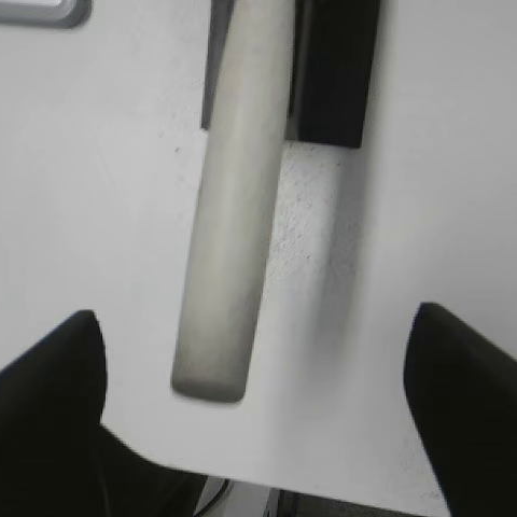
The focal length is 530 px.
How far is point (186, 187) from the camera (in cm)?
26.4
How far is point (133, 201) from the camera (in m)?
0.267
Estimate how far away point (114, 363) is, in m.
0.278
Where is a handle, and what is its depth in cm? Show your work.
Location: (233, 225)
Edge pixels: (200, 192), (274, 203)
Span in pixels = √((274 − 200)² + (203 − 192)²) = 75 px
Physical span ≈ 1.7 cm
Distance from the camera = focal length × physical span / span in pixels = 530 × 1.7 / 75 = 12.0 cm
